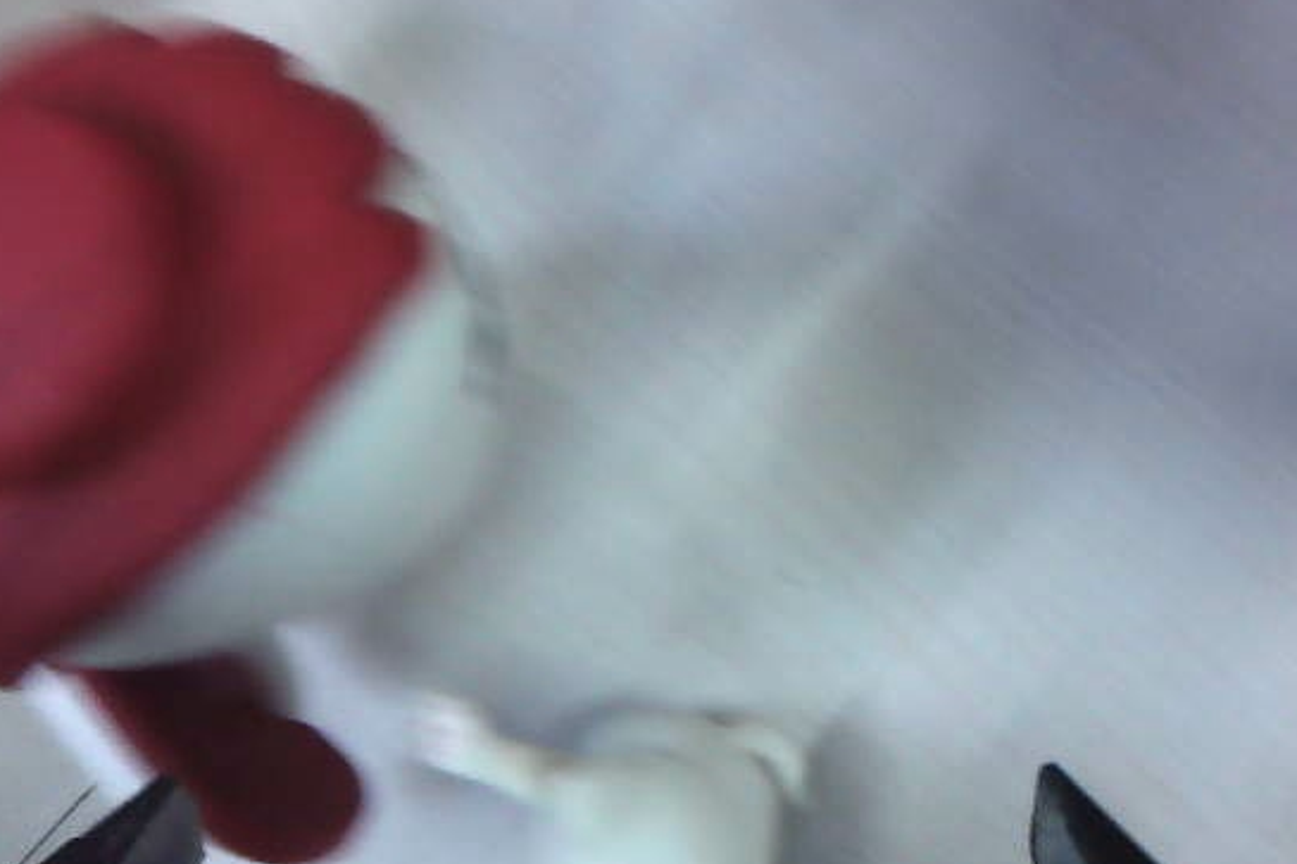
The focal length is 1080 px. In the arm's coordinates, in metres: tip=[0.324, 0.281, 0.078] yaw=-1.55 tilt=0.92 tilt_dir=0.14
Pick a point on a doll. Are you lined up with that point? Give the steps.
Doll: pixel (658, 819)
Where the gripper would land if lowered vertically: (709, 780)
Offset right in the picture ≈ -0.007 m
Offset up in the picture ≈ -0.005 m
Picture right, in the arm's axes = (cos(yaw), sin(yaw)) = (cos(-1.55), sin(-1.55)) = (0.021, -1.000)
Picture up, in the arm's axes = (-sin(yaw), cos(yaw)) = (1.000, 0.021)
Move = offset right · picture right + offset up · picture up = -0.007 · (0.021, -1.000) + (-0.005) · (1.000, 0.021) = (-0.005, 0.007) m
Goal = tip + move = (0.324, 0.281) + (-0.005, 0.007) = (0.319, 0.288) m
Distance to move = √((-0.005)² + 0.007²) = 0.009 m
Lined up (within 0.02 m)? 0.009 < 0.02, so yes
